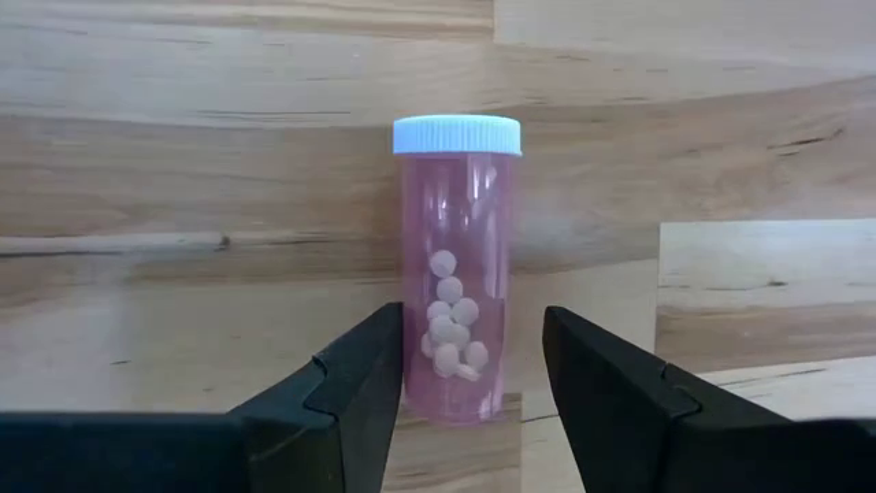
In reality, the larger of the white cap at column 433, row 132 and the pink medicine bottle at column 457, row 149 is the pink medicine bottle.
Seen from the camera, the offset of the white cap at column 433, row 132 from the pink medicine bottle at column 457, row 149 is 0.5 cm left, 0.4 cm up and 0.0 cm forward.
